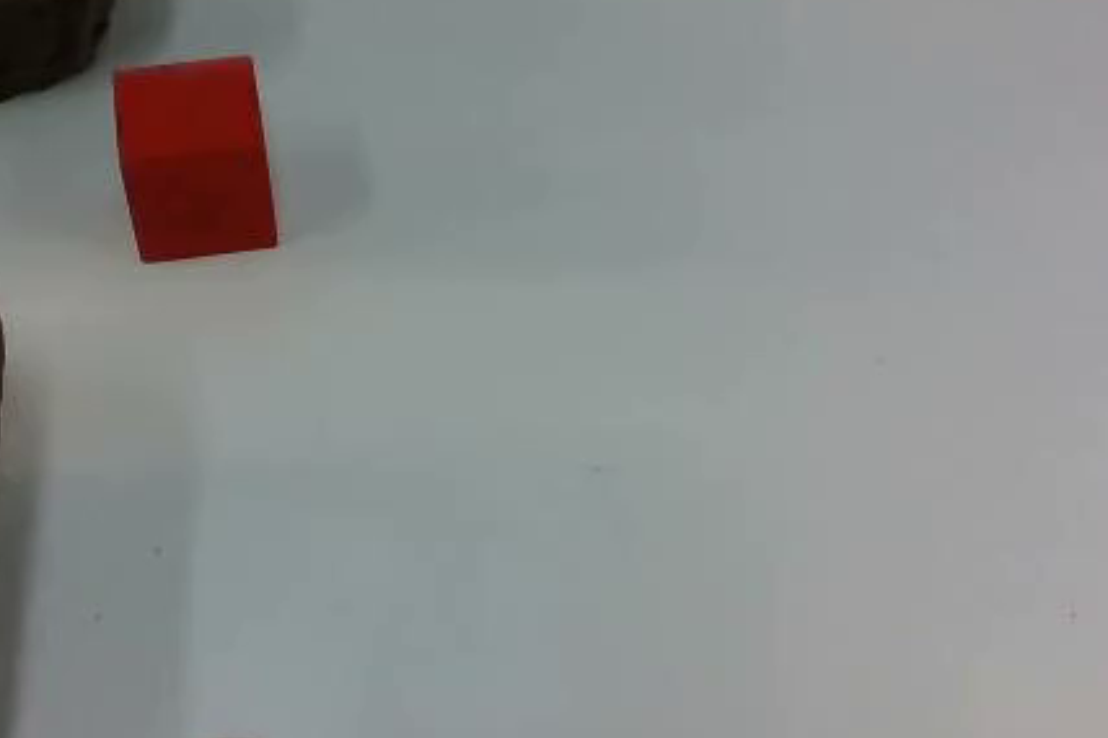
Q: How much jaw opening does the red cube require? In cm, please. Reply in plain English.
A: From the image, the width of the red cube is estimated at 4.8 centimetres.
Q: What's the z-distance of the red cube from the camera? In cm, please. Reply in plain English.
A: The red cube appears at a camera distance of 53.4 centimetres.
